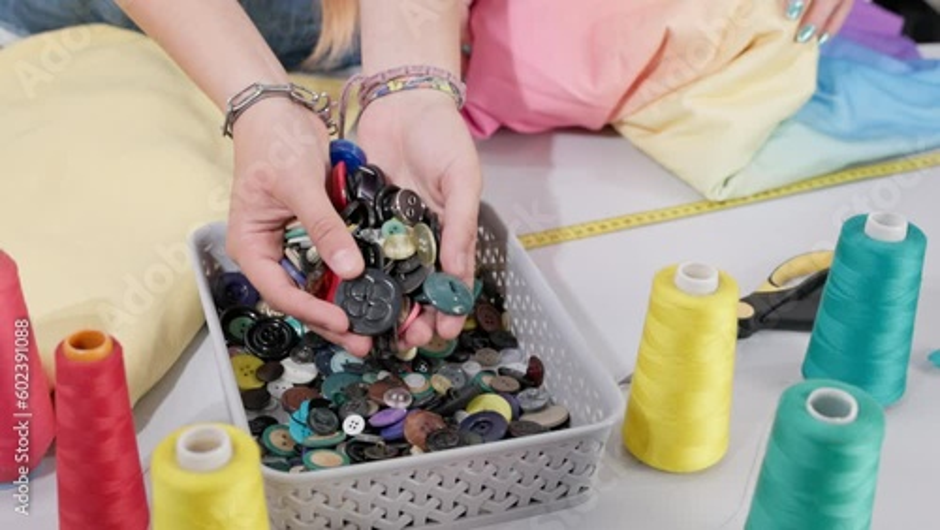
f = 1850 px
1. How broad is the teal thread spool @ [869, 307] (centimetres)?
About 5.3 centimeters, judging by the image.
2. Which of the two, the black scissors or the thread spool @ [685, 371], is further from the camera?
The more distant is the black scissors.
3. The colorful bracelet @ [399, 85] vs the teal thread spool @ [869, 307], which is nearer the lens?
It's the teal thread spool.
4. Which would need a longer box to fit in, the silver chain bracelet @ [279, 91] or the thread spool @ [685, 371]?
The thread spool is the larger one.
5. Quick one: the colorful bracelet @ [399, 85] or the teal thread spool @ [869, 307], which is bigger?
It's the teal thread spool.
